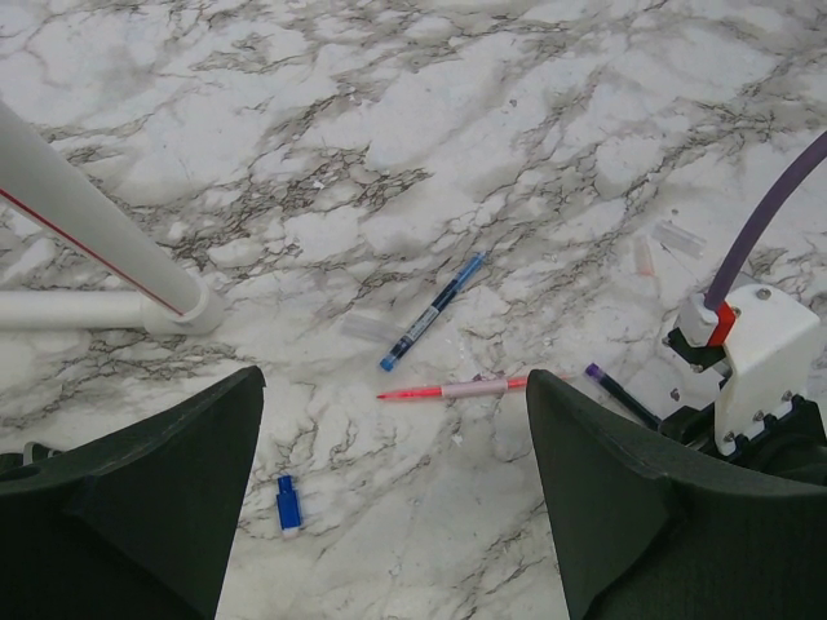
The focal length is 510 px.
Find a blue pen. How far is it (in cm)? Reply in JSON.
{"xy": [469, 270], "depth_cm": 38.8}
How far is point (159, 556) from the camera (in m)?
0.09
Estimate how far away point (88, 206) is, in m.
0.20
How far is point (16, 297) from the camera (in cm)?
33.1
